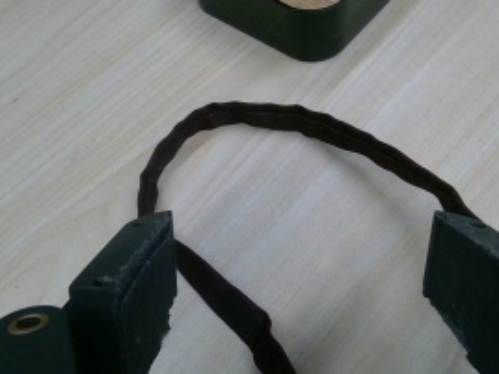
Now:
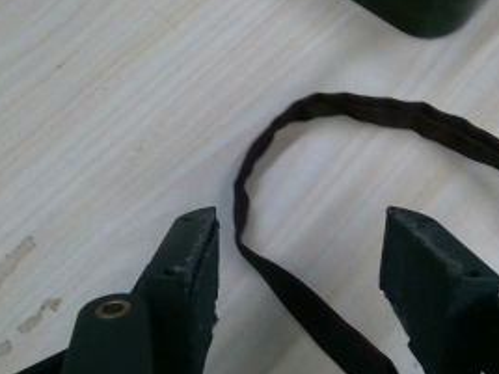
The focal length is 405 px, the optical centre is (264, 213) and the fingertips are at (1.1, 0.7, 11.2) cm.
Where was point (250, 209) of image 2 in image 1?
[159, 200]
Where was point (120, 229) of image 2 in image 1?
[51, 223]
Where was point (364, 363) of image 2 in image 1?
[244, 318]
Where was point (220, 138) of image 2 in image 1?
[141, 147]
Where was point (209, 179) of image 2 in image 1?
[128, 179]
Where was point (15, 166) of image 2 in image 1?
out of view
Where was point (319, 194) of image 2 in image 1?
[217, 186]
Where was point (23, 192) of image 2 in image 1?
out of view
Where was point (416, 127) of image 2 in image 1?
[299, 128]
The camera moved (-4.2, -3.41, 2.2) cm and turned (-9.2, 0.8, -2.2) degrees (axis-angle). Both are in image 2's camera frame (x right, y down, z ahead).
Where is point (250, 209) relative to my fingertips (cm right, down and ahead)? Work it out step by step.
In image 1: (159, 200)
Lens distortion: small
Without the rotation = (159, 200) rotated by (9.2, -0.8, 2.2) degrees = (153, 130)
Disparity in x = 153 - 250 = -97 px
Pixels from centre = 153 - 264 = -111 px
Depth = (focal length * move right - pixels from centre * move ahead) / disparity = (405 * (-4.2) - (-111) * 2.2) / (-97) = (-1701 - (-244.2)) / (-97) = -1456.8 / (-97) = 15.0 cm
Right of the camera = (x - centre x) * depth / focal length = (250 - 264) * 15.0 / 405 = -0.5 cm
Down from the camera = (y - centre y) * depth / focal length = (209 - 213) * 15.0 / 405 = -0.1 cm
Offset = (right, down, depth) - fingertips = (-0.5, -0.1, 15.0) - (1.1, 0.7, 11.2) = (-1.6, -0.8, 3.8) cm
Between the fingers? no
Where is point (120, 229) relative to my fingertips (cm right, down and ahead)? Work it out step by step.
In image 1: (51, 223)
Lens distortion: small
Without the rotation = (51, 223) rotated by (9.2, -0.8, 2.2) degrees = (42, 149)
Disparity in y = 149 - 229 = -80 px
Pixels from centre = 149 - 213 = -64 px
Depth = (focal length * move down - pixels from centre * move ahead) / disparity = (405 * (-3.41) - (-64) * 2.2) / (-80) = (-1381.05 - (-140.8)) / (-80) = -1240.25 / (-80) = 15.5 cm
Right of the camera = (x - centre x) * depth / focal length = (120 - 264) * 15.5 / 405 = -5.5 cm
Down from the camera = (y - centre y) * depth / focal length = (229 - 213) * 15.5 / 405 = 0.6 cm
Offset = (right, down, depth) - fingertips = (-5.5, 0.6, 15.5) - (1.1, 0.7, 11.2) = (-6.6, -0.1, 4.3) cm
Between the fingers? no
